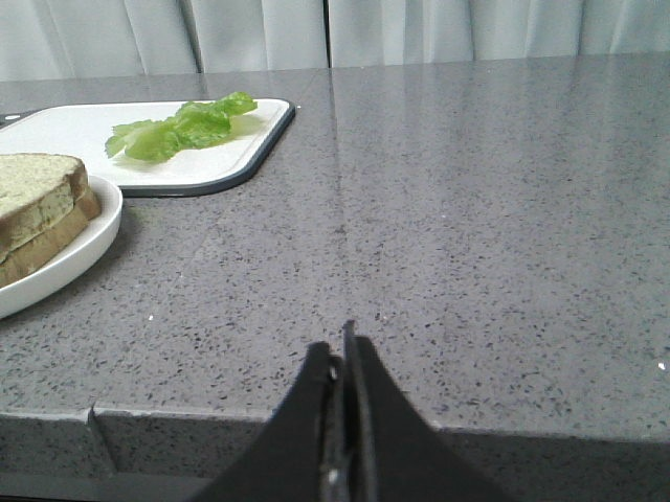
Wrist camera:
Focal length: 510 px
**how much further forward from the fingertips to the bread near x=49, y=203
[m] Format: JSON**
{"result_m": 0.192}

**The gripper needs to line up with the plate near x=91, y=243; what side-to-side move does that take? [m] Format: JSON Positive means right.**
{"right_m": -0.137}

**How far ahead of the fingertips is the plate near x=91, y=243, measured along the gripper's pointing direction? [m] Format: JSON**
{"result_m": 0.170}

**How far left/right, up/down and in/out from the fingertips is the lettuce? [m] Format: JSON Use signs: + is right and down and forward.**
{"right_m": -0.122, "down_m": -0.004, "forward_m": 0.369}

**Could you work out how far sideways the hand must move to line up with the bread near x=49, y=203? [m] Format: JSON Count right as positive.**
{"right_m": -0.169}

